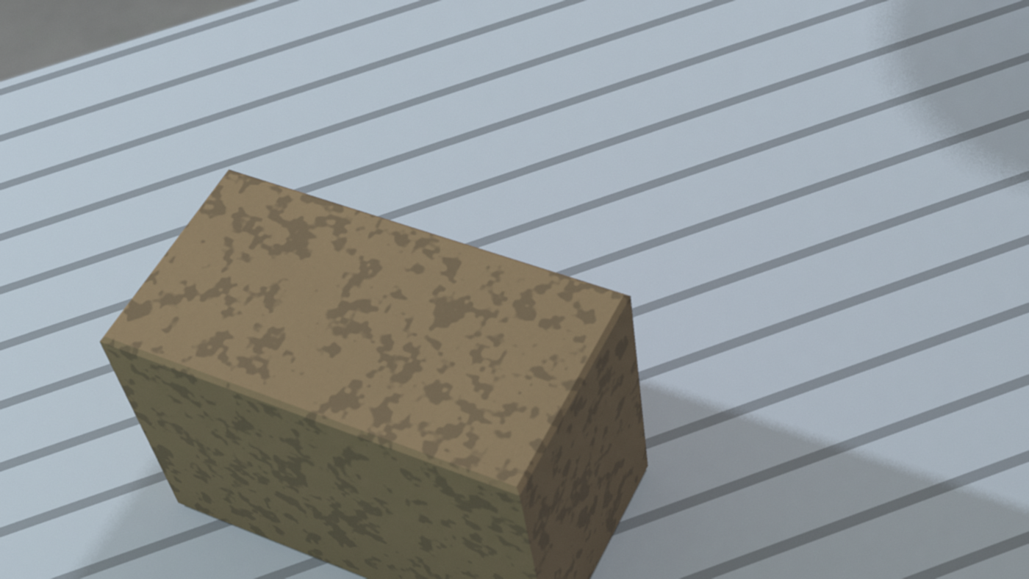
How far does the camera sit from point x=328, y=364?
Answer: 11.2 inches
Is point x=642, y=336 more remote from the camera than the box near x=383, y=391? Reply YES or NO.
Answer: YES
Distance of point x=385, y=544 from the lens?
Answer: 11.9 inches
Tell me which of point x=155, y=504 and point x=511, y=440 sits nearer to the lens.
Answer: point x=511, y=440
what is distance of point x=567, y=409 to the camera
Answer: 10.8 inches
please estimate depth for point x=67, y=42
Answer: 60.6 inches
